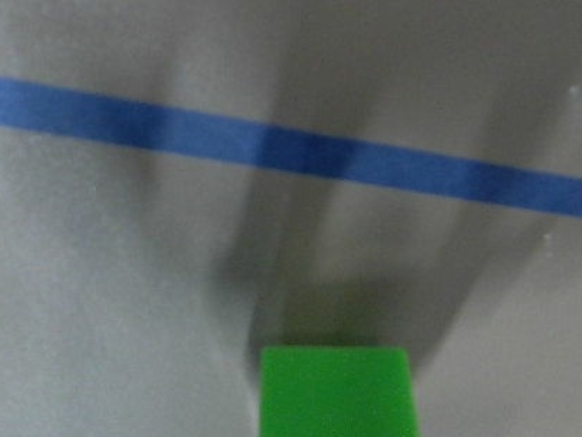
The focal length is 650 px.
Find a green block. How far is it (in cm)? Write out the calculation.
Position in the image: (337, 403)
Endpoints: (261, 410), (413, 410)
Size in pixels = 413 - 261 = 152 px
True size ~ 3.3 cm
Depth = focal length * true size / size in pixels = 650 * 3.3 / 152 = 14.1 cm
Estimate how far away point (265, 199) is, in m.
0.131
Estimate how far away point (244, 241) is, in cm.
13.8
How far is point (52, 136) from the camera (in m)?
0.118
